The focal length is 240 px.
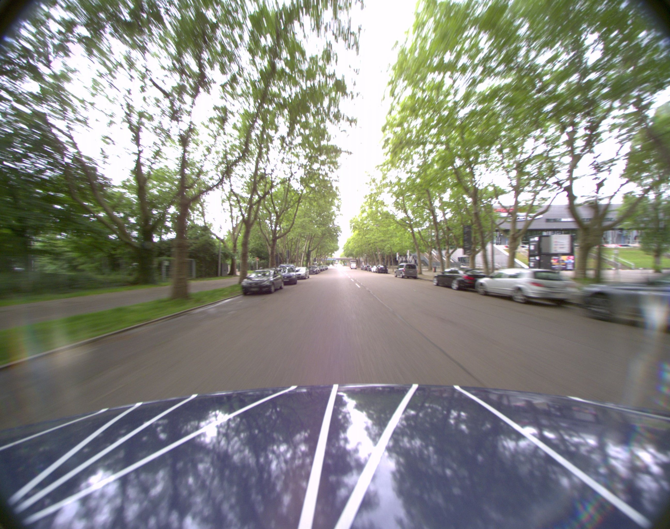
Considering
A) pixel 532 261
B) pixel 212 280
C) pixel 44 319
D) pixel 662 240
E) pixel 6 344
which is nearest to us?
pixel 6 344

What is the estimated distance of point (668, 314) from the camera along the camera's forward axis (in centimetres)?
527

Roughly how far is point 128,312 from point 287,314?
19.6 feet

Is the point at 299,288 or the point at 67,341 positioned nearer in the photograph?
the point at 67,341

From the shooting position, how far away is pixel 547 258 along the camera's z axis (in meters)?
42.1

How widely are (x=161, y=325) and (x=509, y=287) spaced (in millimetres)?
13208

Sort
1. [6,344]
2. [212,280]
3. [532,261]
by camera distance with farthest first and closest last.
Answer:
1. [532,261]
2. [212,280]
3. [6,344]

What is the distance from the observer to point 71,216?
14.9 m

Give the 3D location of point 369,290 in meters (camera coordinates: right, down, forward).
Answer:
(1.98, 1.38, 14.14)

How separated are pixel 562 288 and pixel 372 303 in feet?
23.0

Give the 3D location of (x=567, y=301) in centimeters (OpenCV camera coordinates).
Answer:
(859, 127, 874)

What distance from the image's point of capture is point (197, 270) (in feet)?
88.0

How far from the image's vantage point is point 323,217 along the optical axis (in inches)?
1726

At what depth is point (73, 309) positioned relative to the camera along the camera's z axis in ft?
30.6

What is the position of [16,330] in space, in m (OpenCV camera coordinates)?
(-8.85, 1.76, 6.52)

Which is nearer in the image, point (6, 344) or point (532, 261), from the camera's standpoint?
point (6, 344)

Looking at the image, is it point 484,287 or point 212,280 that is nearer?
point 484,287

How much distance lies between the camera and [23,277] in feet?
43.3

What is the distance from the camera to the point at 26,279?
13094 millimetres

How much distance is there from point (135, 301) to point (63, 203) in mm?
18201

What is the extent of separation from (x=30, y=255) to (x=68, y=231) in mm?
4127

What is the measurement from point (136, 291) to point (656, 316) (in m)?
21.9

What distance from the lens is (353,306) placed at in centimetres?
885
